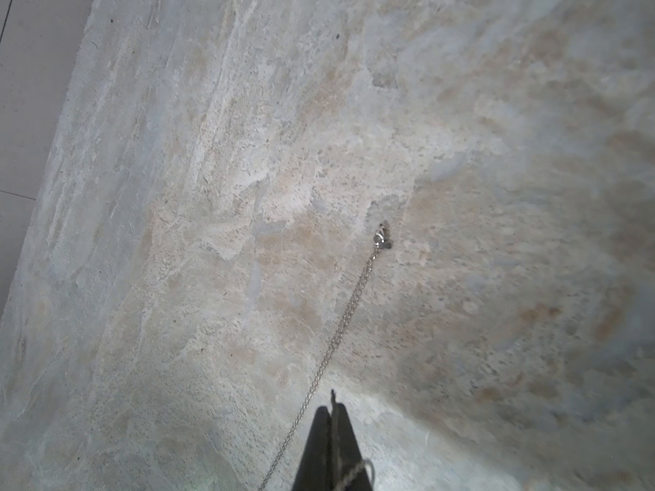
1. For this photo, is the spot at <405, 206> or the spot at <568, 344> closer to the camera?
spot at <568, 344>
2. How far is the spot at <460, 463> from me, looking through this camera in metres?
0.106
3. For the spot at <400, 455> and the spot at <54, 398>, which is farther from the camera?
spot at <54, 398>
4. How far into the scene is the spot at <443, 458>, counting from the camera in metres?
0.109
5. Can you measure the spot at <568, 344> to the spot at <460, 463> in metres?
0.059
